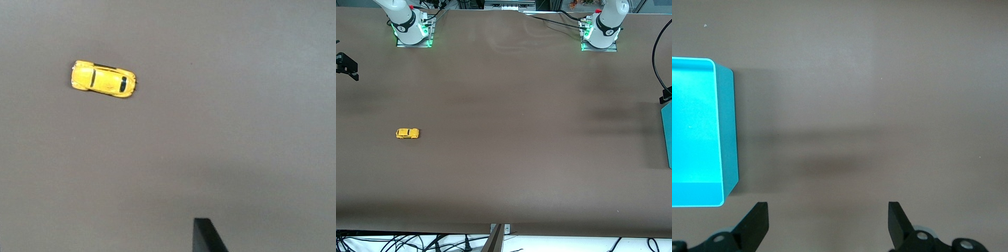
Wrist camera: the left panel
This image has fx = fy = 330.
Q: In this image, is the car seen at (104, 79) narrower than 9.7 centimetres?
A: yes
Q: How long is the car seen at (104, 79) physically? Use a full sentence.
A: Based on the photo, the length of the car seen at (104, 79) is estimated at 11 centimetres.
